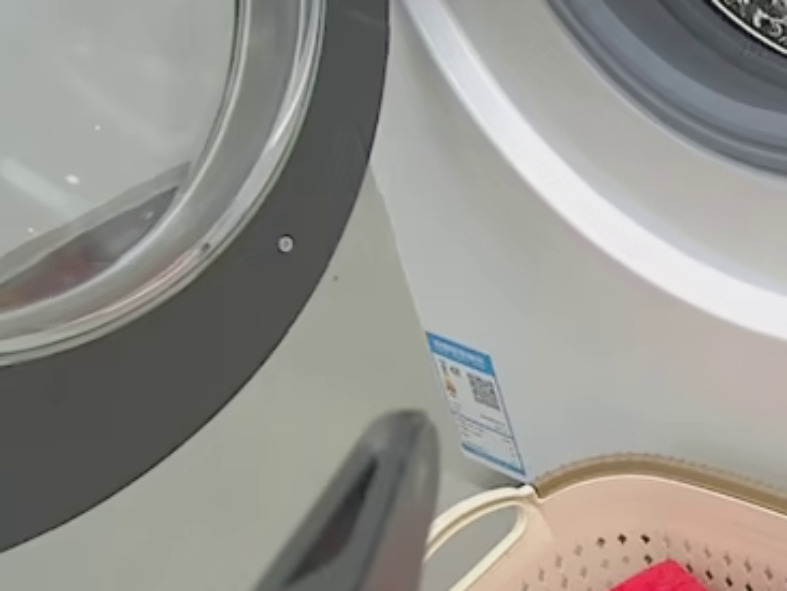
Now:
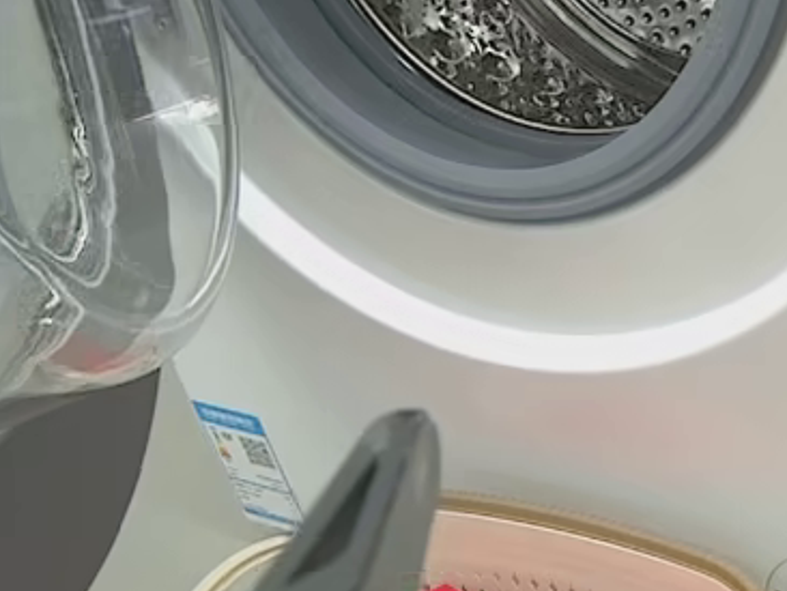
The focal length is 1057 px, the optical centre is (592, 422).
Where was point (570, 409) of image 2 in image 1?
out of view
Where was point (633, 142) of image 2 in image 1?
out of view
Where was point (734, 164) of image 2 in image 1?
out of view
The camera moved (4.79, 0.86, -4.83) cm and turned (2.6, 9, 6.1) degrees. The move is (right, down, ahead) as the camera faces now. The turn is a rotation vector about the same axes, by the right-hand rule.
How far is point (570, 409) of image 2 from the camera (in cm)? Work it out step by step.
Same point in image 1: out of view, so can't triangulate
Depth by eye ~ 55.4 cm
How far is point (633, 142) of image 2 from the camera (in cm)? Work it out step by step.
Same point in image 1: out of view, so can't triangulate
Depth by eye ~ 46.0 cm
